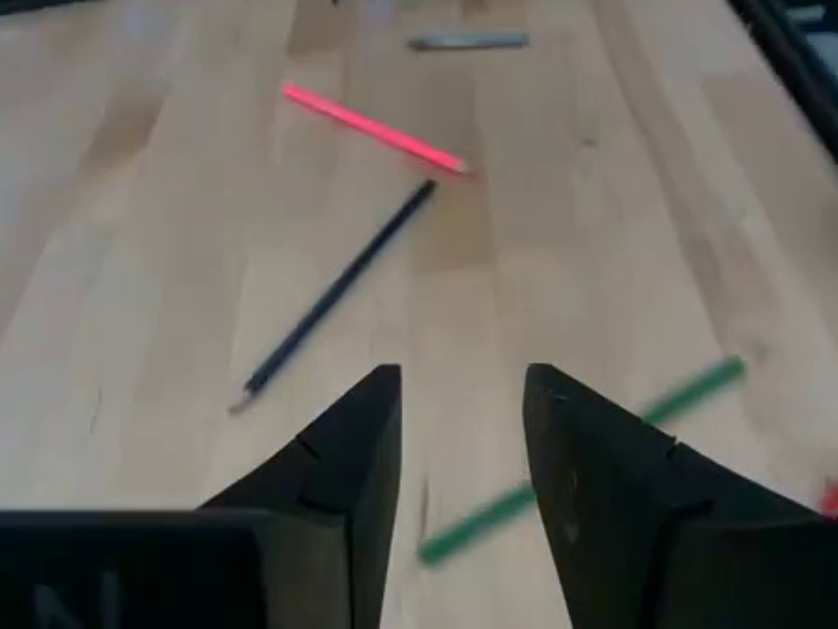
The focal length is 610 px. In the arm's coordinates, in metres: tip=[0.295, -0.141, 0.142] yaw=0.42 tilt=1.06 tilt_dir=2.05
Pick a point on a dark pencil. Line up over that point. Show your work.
Dark pencil: pixel (296, 337)
Where the gripper would land: (480, 615)
Gap right in the picture ≈ -0.084 m
Gap up in the picture ≈ 0.131 m
Picture right, in the arm's axes = (cos(yaw), sin(yaw)) = (cos(0.42), sin(0.42)) = (0.913, 0.408)
Picture up, in the arm's axes = (-sin(yaw), cos(yaw)) = (-0.408, 0.913)
Move = gap right · picture right + gap up · picture up = -0.084 · (0.913, 0.408) + 0.131 · (-0.408, 0.913) = (-0.130, 0.085) m
Goal = tip + move = (0.295, -0.141) + (-0.130, 0.085) = (0.165, -0.056) m
Length of the move = √((-0.130)² + 0.085²) = 0.155 m
Already lined up (within 0.02 m)? 0.155 ≥ 0.02, so no
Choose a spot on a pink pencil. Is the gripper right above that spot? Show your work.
Pink pencil: pixel (399, 141)
Where the gripper would land: (480, 615)
Gap right in the picture ≈ -0.032 m
Gap up in the picture ≈ 0.276 m
Picture right, in the arm's axes = (cos(yaw), sin(yaw)) = (cos(0.42), sin(0.42)) = (0.913, 0.408)
Picture up, in the arm's axes = (-sin(yaw), cos(yaw)) = (-0.408, 0.913)
Move = gap right · picture right + gap up · picture up = -0.032 · (0.913, 0.408) + 0.276 · (-0.408, 0.913) = (-0.142, 0.239) m
Goal = tip + move = (0.295, -0.141) + (-0.142, 0.239) = (0.153, 0.098) m
Length of the move = √((-0.142)² + 0.239²) = 0.278 m
Lined up (within 0.02 m)? 0.278 ≥ 0.02, so no
